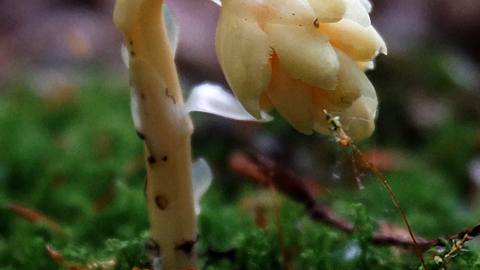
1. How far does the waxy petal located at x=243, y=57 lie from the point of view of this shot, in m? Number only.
0.11
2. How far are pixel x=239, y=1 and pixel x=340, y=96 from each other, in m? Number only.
0.02
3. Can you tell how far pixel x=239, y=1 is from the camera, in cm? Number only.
11
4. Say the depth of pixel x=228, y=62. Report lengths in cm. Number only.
11
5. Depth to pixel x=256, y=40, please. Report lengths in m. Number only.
0.11
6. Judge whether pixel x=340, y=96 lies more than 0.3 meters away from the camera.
no
